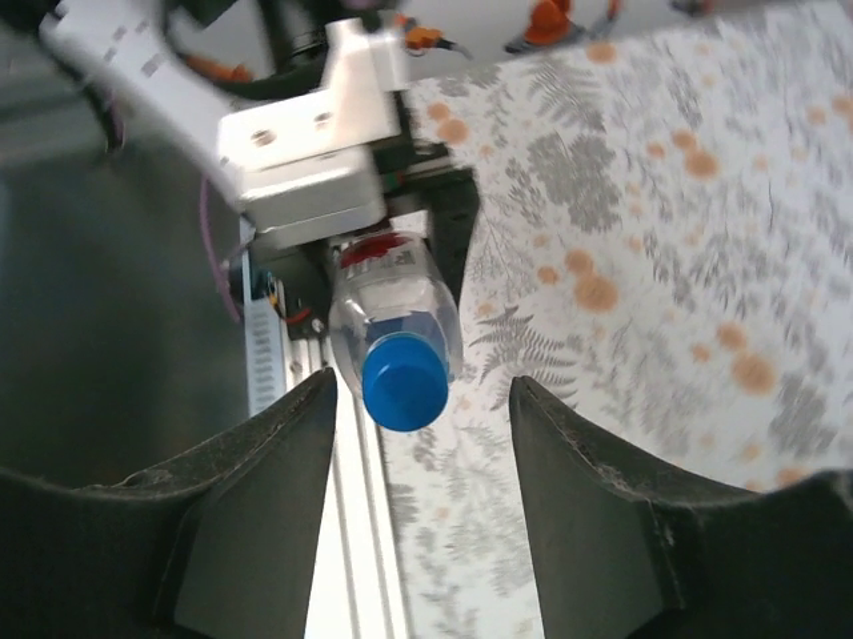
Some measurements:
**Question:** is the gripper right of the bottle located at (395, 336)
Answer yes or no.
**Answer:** yes

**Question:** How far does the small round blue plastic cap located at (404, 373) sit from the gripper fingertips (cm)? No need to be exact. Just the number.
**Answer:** 3

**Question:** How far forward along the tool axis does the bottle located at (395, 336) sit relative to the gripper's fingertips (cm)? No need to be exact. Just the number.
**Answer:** 4

